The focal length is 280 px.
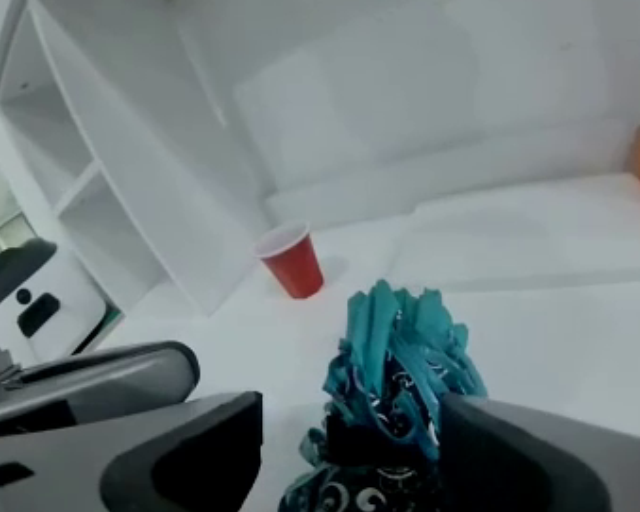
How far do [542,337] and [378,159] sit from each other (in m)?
0.34

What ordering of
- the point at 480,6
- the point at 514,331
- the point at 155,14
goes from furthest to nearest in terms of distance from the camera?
1. the point at 155,14
2. the point at 480,6
3. the point at 514,331

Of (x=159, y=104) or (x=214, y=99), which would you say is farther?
(x=214, y=99)

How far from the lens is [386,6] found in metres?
0.30

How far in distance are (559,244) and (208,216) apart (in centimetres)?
47.7

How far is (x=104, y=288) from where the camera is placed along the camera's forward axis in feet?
1.77

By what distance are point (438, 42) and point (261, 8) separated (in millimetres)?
273

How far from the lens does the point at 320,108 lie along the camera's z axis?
421mm

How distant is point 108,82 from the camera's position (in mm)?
303

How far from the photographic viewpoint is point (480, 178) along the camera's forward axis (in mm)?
375

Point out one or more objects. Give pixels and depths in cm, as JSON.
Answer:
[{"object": "red cup", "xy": [291, 261], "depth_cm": 33.2}]

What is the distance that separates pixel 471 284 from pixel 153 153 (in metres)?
0.44

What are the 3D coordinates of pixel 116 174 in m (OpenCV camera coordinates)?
(-0.265, -0.104, 0.322)

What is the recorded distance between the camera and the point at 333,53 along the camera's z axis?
36.5cm

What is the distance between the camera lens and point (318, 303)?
14.01 inches

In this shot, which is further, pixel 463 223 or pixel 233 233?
pixel 233 233

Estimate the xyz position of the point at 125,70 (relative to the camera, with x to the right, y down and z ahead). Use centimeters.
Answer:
(-28.2, -26.1, 32.3)

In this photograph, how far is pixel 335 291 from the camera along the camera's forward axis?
361mm
